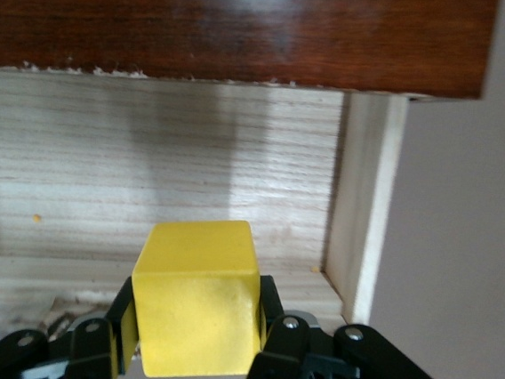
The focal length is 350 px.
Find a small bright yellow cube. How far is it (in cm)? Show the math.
Location: (196, 300)
Opposite edges: (135, 306), (259, 292)
Span in pixels = sqrt((259 - 135)^2 + (306 - 292)^2) = 125 px
Actual span: about 4.9 cm
Depth = focal length * actual span / span in pixels = 350 * 4.9 / 125 = 13.7 cm
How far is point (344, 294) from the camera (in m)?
0.215
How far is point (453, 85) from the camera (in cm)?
14.1
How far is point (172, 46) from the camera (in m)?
0.136
